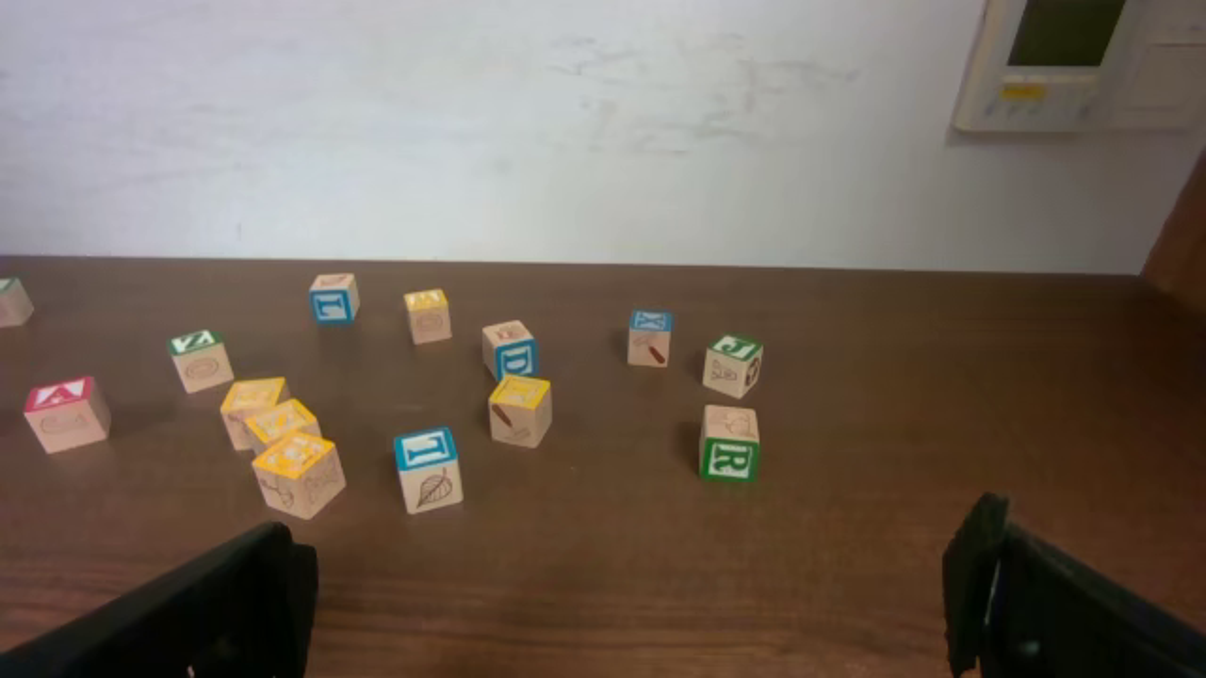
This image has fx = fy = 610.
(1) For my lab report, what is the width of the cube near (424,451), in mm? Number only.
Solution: 28
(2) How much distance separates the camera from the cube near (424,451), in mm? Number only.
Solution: 324
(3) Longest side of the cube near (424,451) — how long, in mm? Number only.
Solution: 41
